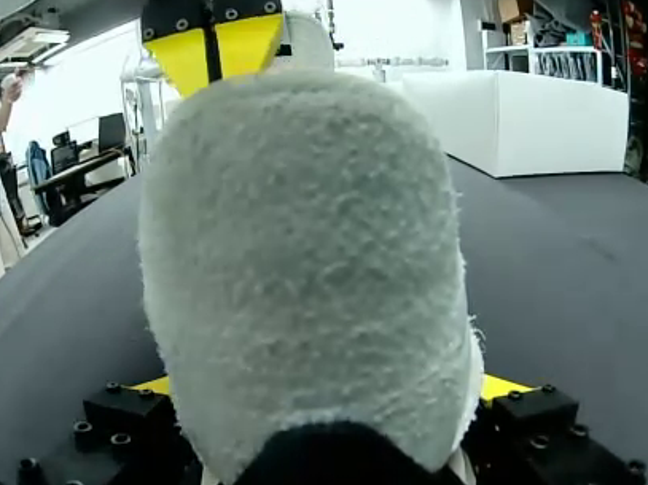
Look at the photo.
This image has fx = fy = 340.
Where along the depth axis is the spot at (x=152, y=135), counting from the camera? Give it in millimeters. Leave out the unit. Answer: 1814
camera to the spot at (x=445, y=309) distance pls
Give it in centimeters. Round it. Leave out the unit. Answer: 6
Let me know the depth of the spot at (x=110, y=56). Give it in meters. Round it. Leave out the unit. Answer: 3.64
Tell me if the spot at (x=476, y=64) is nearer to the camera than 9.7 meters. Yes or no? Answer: yes
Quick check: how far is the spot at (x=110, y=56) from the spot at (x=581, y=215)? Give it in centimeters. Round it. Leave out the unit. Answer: 553
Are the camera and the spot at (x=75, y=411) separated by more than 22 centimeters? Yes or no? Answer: no
